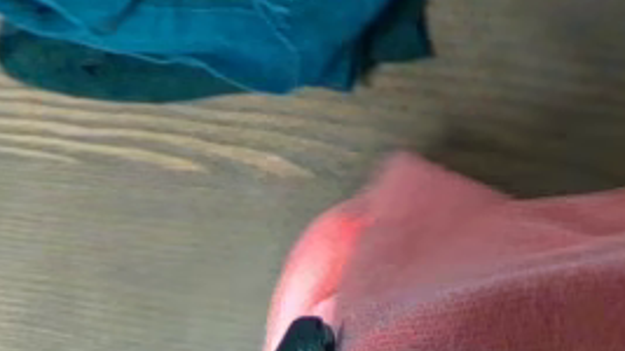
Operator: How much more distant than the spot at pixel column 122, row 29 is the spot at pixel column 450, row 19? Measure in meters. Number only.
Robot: 0.07
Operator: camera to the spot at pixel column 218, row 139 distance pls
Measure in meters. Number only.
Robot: 0.43
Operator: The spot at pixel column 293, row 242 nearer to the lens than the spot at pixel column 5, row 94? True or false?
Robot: True.
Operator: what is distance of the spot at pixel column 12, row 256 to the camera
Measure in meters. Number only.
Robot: 0.43
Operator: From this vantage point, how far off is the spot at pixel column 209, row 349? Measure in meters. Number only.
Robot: 0.40
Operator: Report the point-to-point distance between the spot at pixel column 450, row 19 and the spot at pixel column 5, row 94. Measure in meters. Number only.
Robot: 0.27
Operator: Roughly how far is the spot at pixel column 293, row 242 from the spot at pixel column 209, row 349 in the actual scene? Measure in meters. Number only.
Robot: 0.07
